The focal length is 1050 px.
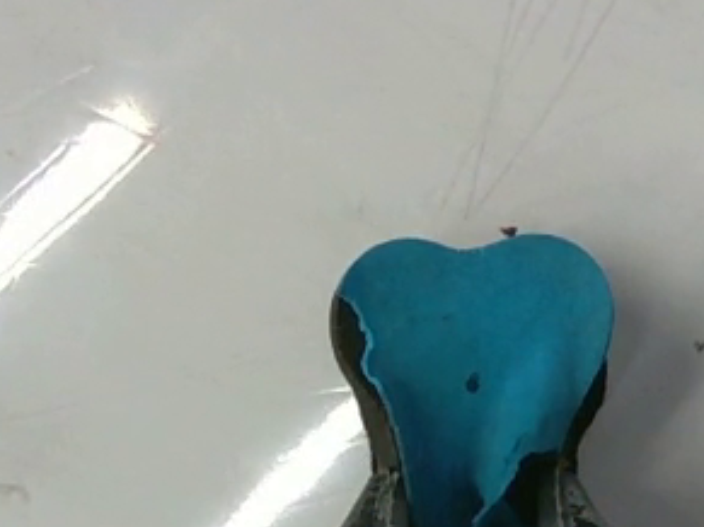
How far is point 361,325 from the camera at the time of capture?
13.6 cm

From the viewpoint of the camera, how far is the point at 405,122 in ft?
0.55

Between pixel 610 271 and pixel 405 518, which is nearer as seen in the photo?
pixel 405 518

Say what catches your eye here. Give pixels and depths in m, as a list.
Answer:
- blue eraser (475, 375): 0.136 m

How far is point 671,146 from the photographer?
0.511 ft

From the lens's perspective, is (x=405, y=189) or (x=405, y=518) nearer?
(x=405, y=518)

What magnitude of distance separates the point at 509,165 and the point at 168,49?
0.06m

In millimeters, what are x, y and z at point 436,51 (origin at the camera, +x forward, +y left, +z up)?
(166, -14, 32)

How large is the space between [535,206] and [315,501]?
5.8 cm

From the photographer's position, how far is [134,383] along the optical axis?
0.17 metres

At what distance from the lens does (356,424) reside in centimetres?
16.6

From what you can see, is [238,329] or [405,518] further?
[238,329]

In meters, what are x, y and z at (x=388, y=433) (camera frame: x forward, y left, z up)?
(0.136, -0.005, -0.022)

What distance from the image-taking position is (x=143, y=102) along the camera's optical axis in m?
0.18

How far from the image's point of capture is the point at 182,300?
0.569ft

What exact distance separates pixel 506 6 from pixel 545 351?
0.191 ft

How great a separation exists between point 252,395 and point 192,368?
1.1 centimetres

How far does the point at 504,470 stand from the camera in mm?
131
